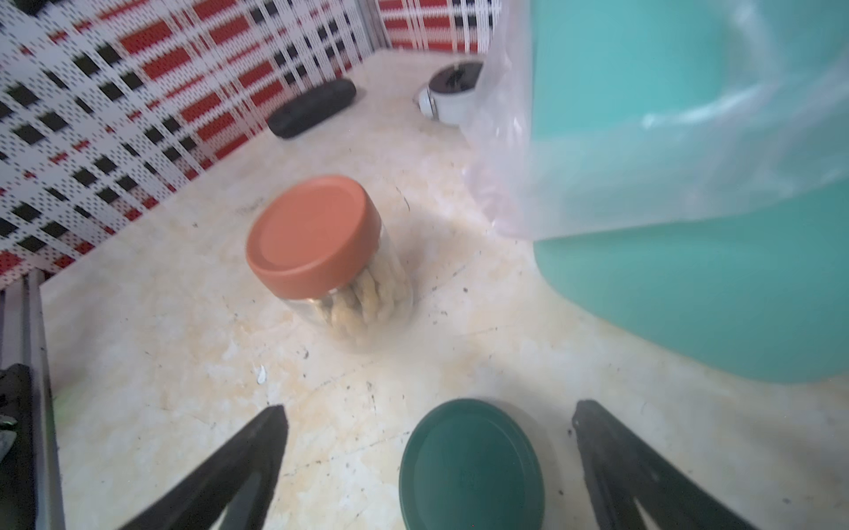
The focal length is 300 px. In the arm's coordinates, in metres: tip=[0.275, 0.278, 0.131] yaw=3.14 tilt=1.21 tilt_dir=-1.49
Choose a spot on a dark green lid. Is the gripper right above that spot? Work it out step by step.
Dark green lid: pixel (471, 464)
Where the gripper would land: (466, 483)
Gap right in the image ≈ 0.004 m
Gap up in the image ≈ 0.008 m
Image right, in the arm's axes = (cos(yaw), sin(yaw)) = (cos(3.14), sin(3.14)) = (-1.000, 0.002)
Image up, in the arm's axes = (-sin(yaw), cos(yaw)) = (-0.002, -1.000)
Move = gap right × image right + gap up × image up = 0.004 × (-1.000, 0.002) + 0.008 × (-0.002, -1.000) = (-0.004, -0.008) m
New position = tip + move = (0.275, 0.278) + (-0.004, -0.008) = (0.271, 0.270) m
Distance to move = √((-0.004)² + (-0.008)²) = 0.009 m
Lined up (within 0.02 m)? 0.009 < 0.02, so yes
